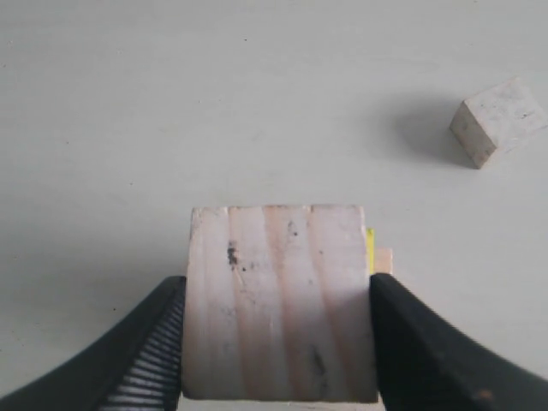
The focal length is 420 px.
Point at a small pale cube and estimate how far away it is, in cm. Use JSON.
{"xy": [495, 120], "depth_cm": 27.5}
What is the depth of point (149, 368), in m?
0.09
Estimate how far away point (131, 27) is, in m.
0.41
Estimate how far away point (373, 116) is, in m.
0.34
